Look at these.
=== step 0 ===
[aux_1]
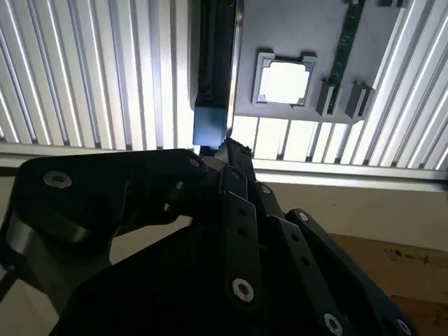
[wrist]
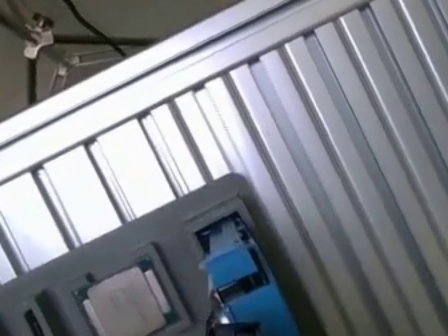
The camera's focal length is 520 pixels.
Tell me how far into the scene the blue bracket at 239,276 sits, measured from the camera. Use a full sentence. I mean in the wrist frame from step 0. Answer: The depth of the blue bracket at 239,276 is 0.191 m.
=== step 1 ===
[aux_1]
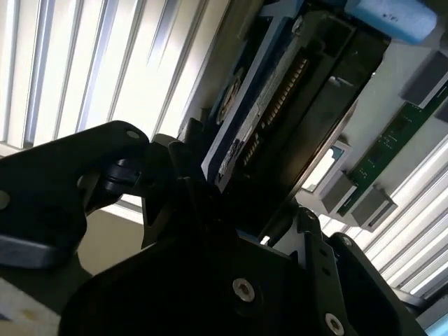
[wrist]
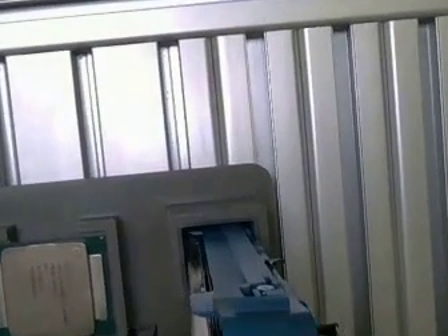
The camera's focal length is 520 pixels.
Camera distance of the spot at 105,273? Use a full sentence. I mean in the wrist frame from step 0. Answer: The spot at 105,273 is at a depth of 0.330 m.
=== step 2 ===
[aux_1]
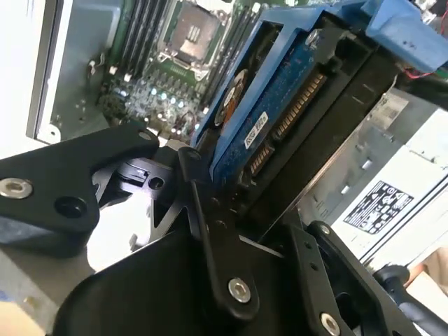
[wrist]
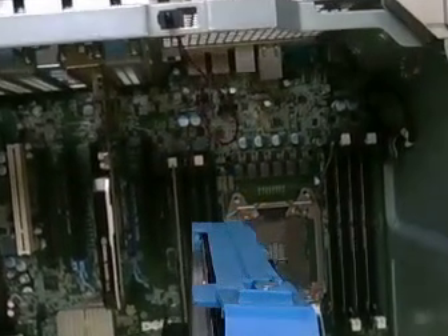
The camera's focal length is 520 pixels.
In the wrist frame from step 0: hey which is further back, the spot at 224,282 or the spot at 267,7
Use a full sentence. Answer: Of the spot at 224,282 and the spot at 267,7, the more distant from the viewpoint is the spot at 267,7.
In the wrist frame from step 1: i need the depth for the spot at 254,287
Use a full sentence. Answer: Looking through the camera, the spot at 254,287 is about 0.124 m away.
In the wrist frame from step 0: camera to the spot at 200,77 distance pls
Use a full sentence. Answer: The distance from the camera to the spot at 200,77 comes out to 0.342 m.
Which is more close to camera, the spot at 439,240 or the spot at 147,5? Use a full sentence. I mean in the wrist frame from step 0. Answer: Measured from the camera, the closer of the spot at 439,240 and the spot at 147,5 is the spot at 439,240.
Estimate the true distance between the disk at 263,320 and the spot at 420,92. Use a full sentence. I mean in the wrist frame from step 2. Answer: A string stretched from the disk at 263,320 to the spot at 420,92 would measure 0.299 m.
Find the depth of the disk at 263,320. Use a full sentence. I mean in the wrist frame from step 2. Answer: From the lens, the disk at 263,320 is about 0.101 m away.
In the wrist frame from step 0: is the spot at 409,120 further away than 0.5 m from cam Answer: no
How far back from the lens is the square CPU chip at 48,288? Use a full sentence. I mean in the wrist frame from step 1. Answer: The range from the camera to the square CPU chip at 48,288 is 0.218 m.
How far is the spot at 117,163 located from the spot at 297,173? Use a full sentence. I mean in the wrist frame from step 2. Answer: In the real scene, the spot at 117,163 and the spot at 297,173 are separated by 0.144 m, point to point.
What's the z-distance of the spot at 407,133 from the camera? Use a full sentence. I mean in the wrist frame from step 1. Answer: The depth of the spot at 407,133 is 0.250 m.
